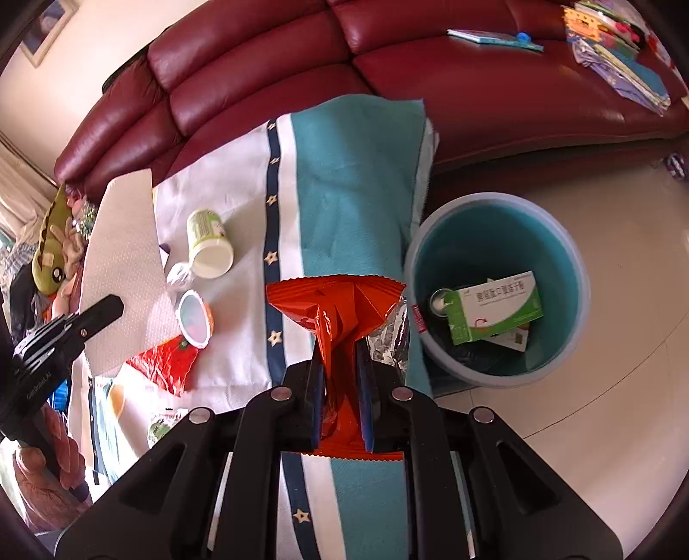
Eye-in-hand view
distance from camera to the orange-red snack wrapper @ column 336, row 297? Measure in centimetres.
Roughly 11.5 centimetres.
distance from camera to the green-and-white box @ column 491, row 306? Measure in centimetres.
Roughly 31.8 centimetres.
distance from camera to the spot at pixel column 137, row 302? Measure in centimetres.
Roughly 15.9 centimetres.
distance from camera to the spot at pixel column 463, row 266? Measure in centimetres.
Roughly 39.6 centimetres.
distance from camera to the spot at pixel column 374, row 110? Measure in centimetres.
Roughly 42.0 centimetres.
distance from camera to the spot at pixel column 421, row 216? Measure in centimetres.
Roughly 45.3 centimetres.
